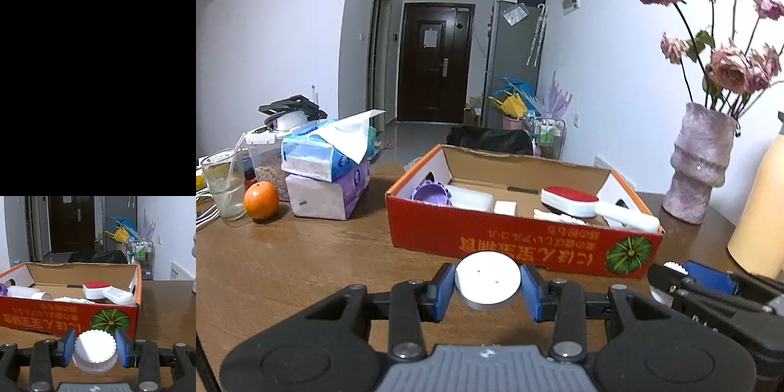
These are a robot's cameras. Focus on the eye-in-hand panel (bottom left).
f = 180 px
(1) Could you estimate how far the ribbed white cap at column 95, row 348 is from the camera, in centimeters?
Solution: 13.0 cm
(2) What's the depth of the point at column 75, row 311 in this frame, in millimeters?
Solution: 266 mm
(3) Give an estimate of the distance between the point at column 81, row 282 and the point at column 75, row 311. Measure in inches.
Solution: 9.2 in
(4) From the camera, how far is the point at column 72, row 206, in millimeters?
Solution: 4166 mm
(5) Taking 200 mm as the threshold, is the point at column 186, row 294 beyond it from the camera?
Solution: yes
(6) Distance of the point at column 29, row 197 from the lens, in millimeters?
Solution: 3180 mm
